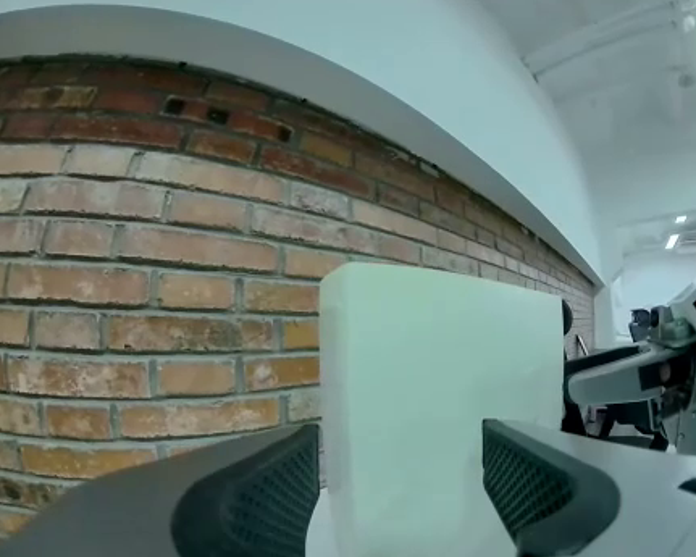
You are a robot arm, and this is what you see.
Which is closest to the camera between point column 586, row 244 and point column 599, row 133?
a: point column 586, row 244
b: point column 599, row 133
a
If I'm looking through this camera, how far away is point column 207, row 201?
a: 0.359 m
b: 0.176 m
a
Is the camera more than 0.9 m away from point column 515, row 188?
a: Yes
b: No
b
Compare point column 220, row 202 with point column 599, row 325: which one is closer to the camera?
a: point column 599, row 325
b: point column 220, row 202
b
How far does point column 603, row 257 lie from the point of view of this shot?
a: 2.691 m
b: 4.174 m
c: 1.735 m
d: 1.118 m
c
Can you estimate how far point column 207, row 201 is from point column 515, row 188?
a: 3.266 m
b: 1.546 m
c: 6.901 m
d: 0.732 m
d
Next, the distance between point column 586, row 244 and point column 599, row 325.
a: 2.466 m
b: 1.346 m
b
